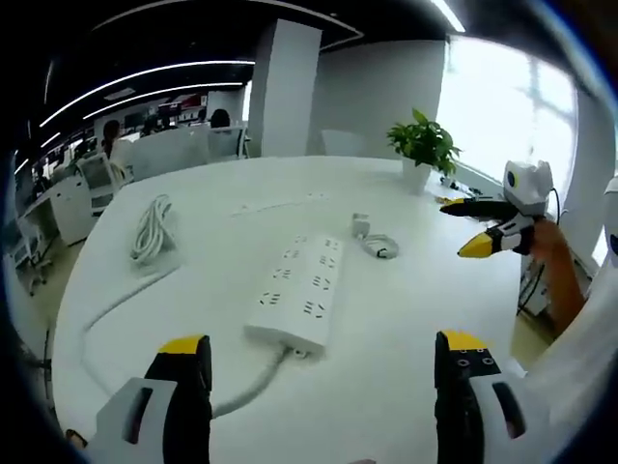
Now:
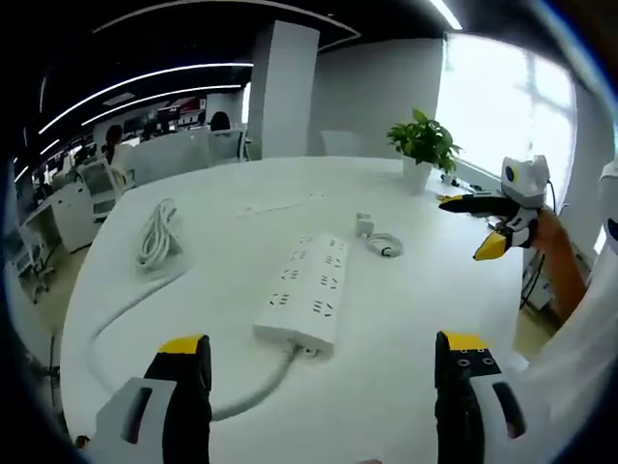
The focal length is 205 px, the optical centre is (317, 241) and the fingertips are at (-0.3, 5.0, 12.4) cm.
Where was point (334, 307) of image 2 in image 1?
[326, 309]
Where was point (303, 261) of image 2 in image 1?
[296, 260]
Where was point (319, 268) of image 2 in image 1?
[312, 268]
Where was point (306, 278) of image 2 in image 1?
[299, 278]
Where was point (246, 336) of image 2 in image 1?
[237, 336]
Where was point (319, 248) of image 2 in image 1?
[313, 248]
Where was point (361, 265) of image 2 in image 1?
[356, 266]
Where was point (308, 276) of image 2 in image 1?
[301, 276]
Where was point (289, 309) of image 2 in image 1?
[279, 309]
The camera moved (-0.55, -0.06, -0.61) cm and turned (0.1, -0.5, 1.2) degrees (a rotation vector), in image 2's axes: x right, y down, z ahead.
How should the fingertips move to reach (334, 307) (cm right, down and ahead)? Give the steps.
Same point in image 1: (326, 309)
Lens distortion: small
With the camera's turn undone = (326, 309) rotated by (-0.1, 0.5, -1.2) degrees = (329, 309)
Parallax in x = 329 − 334 = -5 px, too small to triangulate
Estimated depth ≈ 23.3 cm
Right of the camera ≈ 2.0 cm
Down from the camera ≈ 7.9 cm
Offset = (right, down, depth) − fingertips = (2.0, 7.9, 23.3) − (-0.3, 5.0, 12.4) = (2.3, 2.9, 10.9) cm
Is that point where the fingertips would close? no
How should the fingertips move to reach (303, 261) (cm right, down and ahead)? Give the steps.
Same point in image 1: (296, 260)
Lens distortion: small
With the camera's turn undone = (296, 260) rotated by (-0.1, 0.5, -1.2) degrees = (298, 261)
Parallax in x = 298 − 303 = -5 px, too small to triangulate
Estimated depth ≈ 29.1 cm
Right of the camera = (x − centre x) × depth ÷ focal length = (303 − 317) × 29.1 ÷ 205 = -2.0 cm
Down from the camera = (y − centre y) × depth ÷ focal length = (261 − 241) × 29.1 ÷ 205 = 2.8 cm
Offset = (right, down, depth) − fingertips = (-2.0, 2.8, 29.1) − (-0.3, 5.0, 12.4) = (-1.7, -2.2, 16.7) cm
Is that point where the fingertips would close? no
